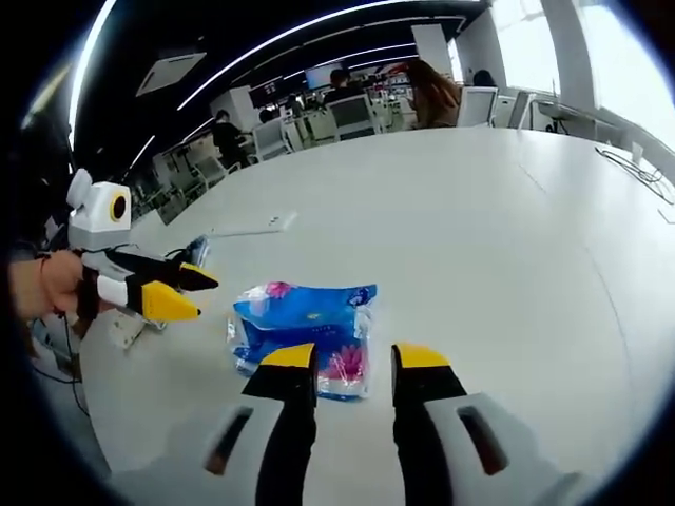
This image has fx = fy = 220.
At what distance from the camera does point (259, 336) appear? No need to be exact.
About 7 inches.

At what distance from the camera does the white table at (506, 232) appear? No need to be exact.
About 9 inches.

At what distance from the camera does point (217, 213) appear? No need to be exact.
About 22 inches.

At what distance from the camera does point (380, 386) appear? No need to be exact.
About 6 inches.

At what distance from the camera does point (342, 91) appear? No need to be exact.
About 80 inches.

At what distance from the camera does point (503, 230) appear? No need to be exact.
About 9 inches.

